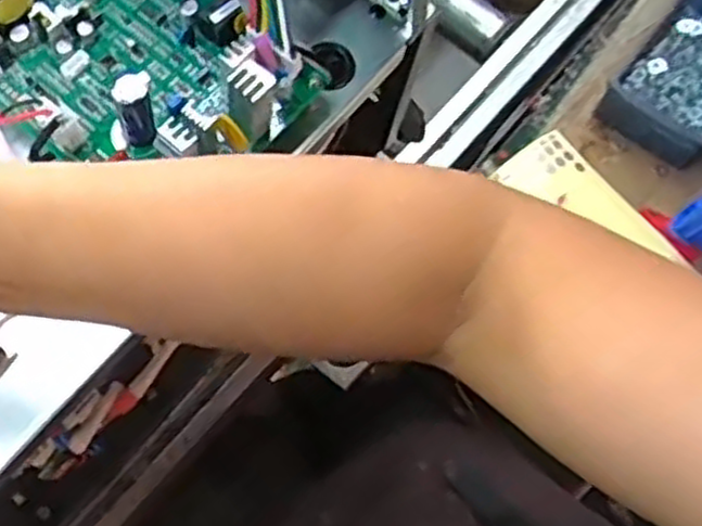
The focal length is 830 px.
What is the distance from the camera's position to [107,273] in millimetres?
263

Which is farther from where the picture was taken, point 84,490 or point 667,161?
point 667,161

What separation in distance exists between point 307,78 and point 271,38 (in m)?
0.029

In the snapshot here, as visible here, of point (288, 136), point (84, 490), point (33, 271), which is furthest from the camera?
point (84, 490)

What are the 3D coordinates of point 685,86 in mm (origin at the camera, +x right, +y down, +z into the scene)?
(284, -151, 754)

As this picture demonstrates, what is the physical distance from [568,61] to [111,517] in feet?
1.788

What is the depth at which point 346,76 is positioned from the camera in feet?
1.535

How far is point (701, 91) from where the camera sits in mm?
753

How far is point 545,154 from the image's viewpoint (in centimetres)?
72.5

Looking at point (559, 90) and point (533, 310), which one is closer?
point (533, 310)

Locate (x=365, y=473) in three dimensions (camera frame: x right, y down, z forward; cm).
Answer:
(1.1, 18.3, 72.3)

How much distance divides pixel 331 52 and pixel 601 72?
372mm

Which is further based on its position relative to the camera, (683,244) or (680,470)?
(683,244)

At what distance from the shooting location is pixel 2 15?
41.0 centimetres

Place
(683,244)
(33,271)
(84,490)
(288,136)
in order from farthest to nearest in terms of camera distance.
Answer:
(683,244)
(84,490)
(288,136)
(33,271)

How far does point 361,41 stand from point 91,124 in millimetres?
161

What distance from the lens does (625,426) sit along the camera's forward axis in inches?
10.31

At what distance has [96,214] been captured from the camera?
25.5 cm

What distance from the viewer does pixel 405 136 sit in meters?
0.658

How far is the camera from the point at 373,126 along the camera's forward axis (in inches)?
24.20

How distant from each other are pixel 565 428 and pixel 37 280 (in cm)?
17.8

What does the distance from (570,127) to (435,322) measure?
0.500 meters

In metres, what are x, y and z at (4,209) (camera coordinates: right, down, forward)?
(-0.105, -0.016, 0.244)
